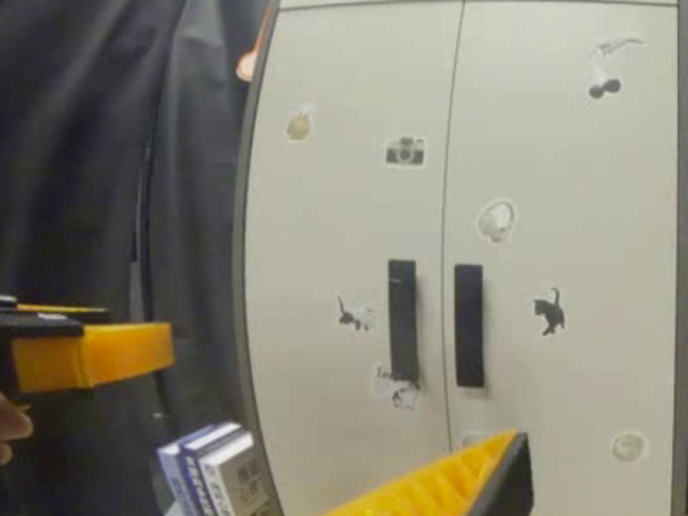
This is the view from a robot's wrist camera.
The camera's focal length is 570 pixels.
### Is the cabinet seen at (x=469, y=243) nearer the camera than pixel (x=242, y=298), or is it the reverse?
cabinet seen at (x=469, y=243)

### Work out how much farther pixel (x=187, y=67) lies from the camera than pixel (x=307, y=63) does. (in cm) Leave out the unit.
38.1

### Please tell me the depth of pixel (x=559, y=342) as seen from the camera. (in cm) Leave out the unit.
56.0

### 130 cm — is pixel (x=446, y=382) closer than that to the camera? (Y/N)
Y.

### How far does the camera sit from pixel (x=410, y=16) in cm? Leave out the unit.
61.7

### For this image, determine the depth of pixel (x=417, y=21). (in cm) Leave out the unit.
61.3

